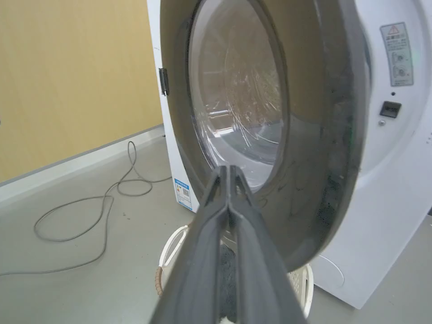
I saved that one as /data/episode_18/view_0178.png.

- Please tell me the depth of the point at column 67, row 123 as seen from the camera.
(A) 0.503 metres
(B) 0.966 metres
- (B)
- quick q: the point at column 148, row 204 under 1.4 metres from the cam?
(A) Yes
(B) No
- (A)
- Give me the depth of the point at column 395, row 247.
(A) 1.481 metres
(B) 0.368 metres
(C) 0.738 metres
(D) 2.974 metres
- (B)
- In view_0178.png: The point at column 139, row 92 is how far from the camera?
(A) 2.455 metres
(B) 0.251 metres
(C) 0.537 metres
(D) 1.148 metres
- (D)
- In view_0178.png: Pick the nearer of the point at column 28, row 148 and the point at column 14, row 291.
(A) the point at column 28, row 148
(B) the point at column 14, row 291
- (B)
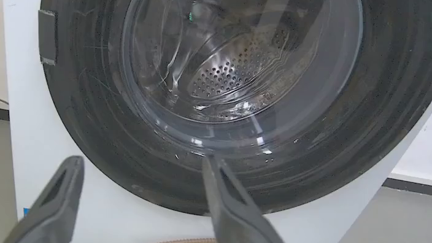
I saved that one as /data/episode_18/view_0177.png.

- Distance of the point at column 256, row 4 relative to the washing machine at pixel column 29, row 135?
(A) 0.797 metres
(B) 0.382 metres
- (B)
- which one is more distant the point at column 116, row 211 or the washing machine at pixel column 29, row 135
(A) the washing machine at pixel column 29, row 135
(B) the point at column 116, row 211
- (B)
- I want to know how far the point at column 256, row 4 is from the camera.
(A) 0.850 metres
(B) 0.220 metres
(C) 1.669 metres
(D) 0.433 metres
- (D)
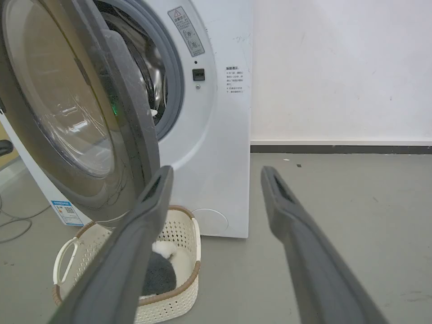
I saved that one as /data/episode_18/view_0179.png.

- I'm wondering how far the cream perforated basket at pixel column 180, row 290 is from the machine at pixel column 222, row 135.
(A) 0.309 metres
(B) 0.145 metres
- (A)
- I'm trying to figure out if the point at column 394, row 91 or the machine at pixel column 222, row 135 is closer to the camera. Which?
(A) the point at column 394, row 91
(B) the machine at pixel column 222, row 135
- (B)
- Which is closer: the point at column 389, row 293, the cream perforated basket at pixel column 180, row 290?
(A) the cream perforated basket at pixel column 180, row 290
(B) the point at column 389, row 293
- (A)
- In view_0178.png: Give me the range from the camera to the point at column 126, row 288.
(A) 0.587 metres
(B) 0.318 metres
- (A)
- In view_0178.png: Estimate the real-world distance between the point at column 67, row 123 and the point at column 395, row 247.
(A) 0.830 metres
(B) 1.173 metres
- (B)
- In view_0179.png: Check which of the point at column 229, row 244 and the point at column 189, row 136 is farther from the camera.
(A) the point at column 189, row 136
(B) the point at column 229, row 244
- (B)
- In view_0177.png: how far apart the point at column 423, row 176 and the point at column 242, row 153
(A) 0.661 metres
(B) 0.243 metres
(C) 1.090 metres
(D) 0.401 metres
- (C)
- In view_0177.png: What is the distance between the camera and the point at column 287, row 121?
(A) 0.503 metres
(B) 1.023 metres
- (A)
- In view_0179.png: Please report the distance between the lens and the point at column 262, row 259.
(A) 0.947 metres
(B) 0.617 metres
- (B)
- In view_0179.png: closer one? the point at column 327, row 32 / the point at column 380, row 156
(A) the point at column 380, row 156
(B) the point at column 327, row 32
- (B)
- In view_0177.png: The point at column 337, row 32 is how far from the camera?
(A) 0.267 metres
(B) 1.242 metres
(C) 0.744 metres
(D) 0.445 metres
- (D)
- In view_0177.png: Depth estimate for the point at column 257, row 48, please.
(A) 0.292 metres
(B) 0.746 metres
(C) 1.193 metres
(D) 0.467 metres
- (D)
